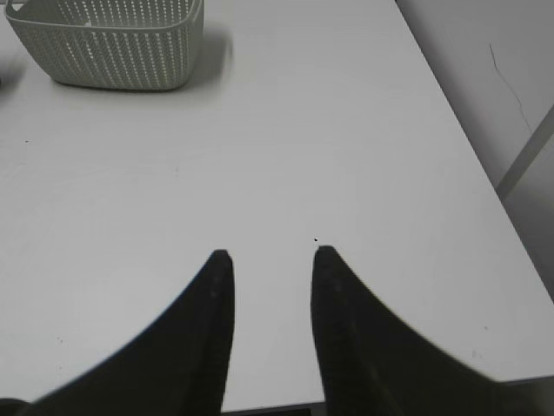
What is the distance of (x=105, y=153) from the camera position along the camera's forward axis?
0.45 metres

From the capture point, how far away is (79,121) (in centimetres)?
47.5

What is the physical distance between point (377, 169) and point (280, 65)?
0.658 ft

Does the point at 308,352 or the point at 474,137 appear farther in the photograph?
the point at 474,137

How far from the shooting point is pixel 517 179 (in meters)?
0.44

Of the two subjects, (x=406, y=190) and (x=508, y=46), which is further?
(x=508, y=46)

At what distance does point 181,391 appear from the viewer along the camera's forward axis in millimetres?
61

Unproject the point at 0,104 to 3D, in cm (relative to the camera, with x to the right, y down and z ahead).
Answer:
(-31.7, -11.8, 49.1)

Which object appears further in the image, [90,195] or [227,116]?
[227,116]

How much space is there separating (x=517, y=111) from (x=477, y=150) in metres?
0.07

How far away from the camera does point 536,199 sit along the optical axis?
420 mm

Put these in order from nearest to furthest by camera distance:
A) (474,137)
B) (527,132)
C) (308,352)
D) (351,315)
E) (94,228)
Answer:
(351,315) < (308,352) < (94,228) < (527,132) < (474,137)

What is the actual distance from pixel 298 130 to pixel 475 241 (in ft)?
0.68

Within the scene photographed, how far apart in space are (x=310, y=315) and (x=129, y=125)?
0.29 meters

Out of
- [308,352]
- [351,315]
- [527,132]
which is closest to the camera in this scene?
[351,315]

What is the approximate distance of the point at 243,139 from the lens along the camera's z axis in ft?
1.51

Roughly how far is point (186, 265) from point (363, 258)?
0.501ft

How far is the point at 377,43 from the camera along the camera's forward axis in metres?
0.57

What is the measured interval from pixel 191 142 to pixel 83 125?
124 millimetres

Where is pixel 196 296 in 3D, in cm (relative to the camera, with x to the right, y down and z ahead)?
(-1.7, 1.9, 9.1)

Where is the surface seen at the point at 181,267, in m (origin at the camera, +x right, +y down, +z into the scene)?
(-0.082, 0.051, 0.368)

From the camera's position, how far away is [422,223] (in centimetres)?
39.7

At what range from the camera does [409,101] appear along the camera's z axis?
500 millimetres
